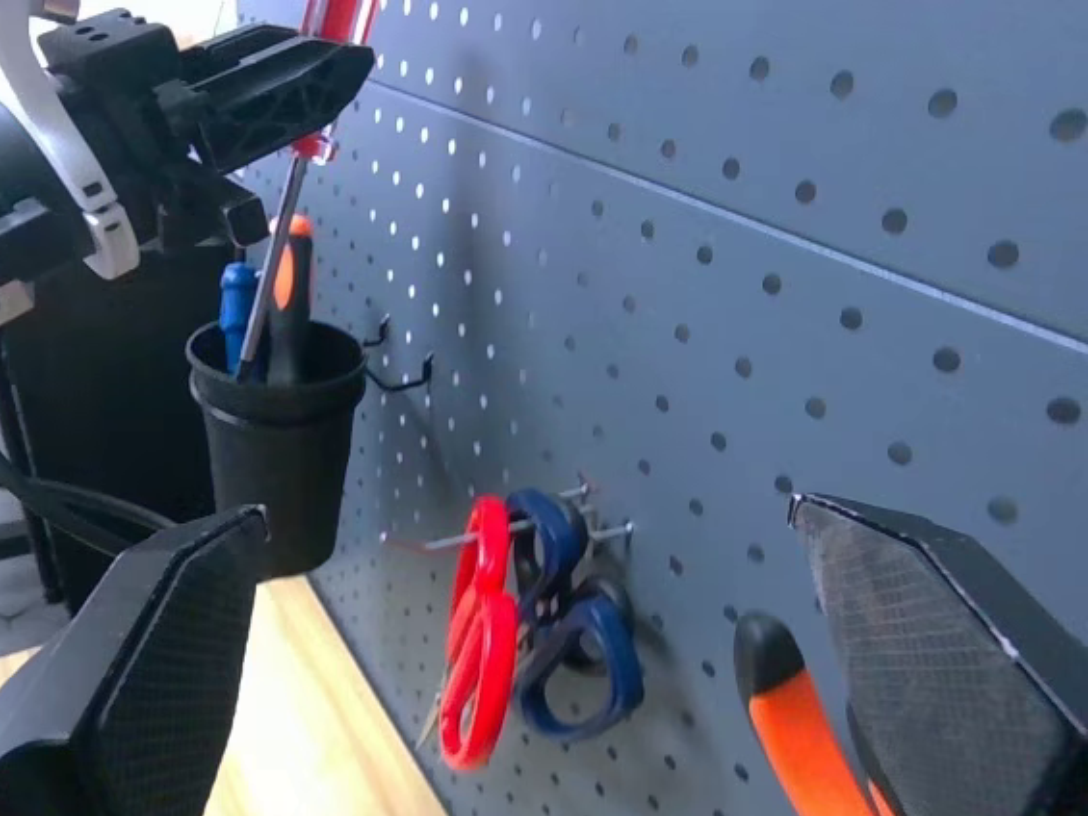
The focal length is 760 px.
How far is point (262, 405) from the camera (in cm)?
33.5
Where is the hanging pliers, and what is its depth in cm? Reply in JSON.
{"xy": [828, 780], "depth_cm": 17.9}
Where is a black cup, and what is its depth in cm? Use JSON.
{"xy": [274, 453], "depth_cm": 35.1}
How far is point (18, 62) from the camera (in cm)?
19.6
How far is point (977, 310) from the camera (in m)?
0.154
